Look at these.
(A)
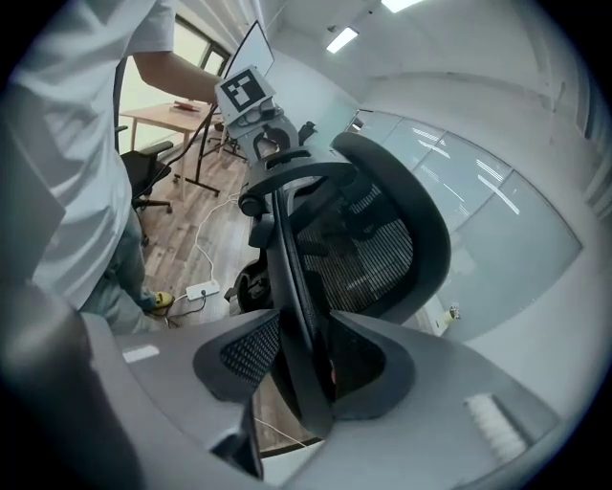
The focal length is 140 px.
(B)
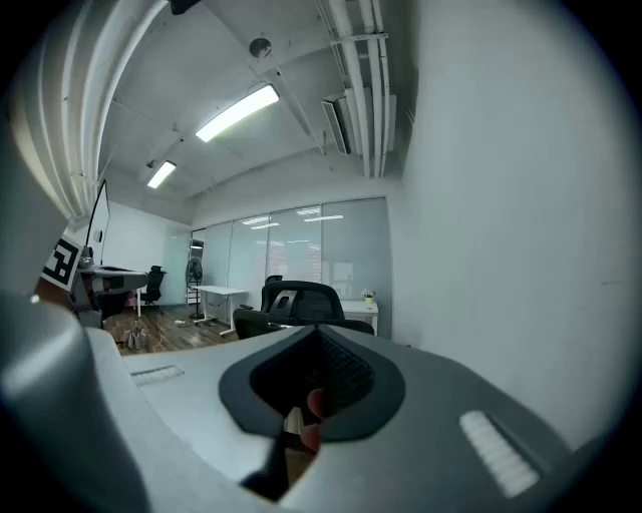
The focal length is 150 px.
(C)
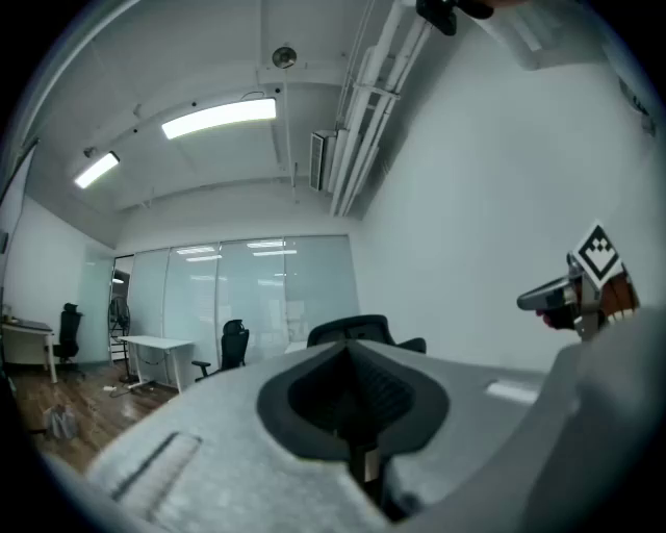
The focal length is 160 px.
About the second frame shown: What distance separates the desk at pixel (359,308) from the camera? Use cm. 166.9 cm
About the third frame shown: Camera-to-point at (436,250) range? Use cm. 114.3 cm
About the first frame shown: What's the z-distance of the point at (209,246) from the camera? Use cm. 104.9 cm
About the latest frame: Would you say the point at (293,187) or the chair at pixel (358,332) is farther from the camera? the point at (293,187)
